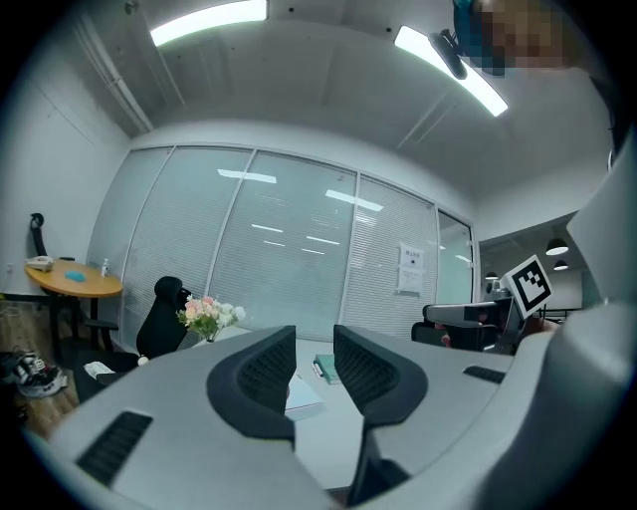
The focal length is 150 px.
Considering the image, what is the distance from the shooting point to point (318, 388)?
0.555 metres

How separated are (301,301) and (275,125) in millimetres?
2022

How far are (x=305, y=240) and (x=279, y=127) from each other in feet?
4.750

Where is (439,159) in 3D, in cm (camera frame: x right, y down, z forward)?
(203.3, -158.9, 189.2)

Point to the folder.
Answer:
[301,395]

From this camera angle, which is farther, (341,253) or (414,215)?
(414,215)

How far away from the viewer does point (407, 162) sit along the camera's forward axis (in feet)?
5.737

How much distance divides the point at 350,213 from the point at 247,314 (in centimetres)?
131.3

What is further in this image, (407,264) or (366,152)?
(366,152)

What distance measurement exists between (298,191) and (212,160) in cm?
103.3

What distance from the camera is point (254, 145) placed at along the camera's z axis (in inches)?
53.34

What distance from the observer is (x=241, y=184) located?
129.0cm

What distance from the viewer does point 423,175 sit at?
1.775m

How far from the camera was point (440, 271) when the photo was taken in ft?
5.198

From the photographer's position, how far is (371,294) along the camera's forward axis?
1360mm

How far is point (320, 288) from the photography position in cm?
127.5

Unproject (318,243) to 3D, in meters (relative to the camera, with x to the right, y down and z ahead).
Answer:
(-0.005, -0.094, 1.335)

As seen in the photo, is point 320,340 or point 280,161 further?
point 280,161
